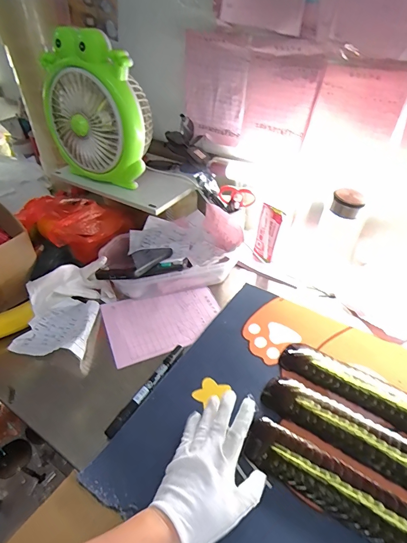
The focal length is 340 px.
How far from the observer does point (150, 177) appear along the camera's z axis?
0.739 metres

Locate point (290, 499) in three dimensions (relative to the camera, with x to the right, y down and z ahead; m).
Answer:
(0.100, 0.262, 0.391)

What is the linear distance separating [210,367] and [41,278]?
330 mm

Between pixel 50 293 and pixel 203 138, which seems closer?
pixel 50 293

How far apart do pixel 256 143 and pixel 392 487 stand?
58.9 centimetres

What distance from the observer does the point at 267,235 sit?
69.6cm

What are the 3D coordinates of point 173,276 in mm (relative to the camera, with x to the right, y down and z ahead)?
(-54, 10, 619)

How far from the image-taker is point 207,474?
373mm

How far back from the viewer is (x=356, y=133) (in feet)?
1.844

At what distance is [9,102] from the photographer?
1.135m

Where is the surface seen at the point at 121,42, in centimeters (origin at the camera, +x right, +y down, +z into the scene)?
(-17.8, -49.7, 74.0)

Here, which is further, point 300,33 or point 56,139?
point 56,139

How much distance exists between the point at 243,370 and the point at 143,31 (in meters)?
0.780

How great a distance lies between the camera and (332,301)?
0.657m

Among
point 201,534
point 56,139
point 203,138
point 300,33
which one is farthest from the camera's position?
point 203,138

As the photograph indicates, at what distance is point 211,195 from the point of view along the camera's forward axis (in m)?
0.697

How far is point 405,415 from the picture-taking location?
0.456m

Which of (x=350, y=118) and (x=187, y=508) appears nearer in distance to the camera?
(x=187, y=508)

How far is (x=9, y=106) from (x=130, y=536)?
1329 mm

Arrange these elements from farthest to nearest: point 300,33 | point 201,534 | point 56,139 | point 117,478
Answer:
1. point 56,139
2. point 300,33
3. point 117,478
4. point 201,534

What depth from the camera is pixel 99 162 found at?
651 mm

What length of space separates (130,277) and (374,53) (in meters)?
0.498

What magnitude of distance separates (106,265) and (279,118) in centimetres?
41.8
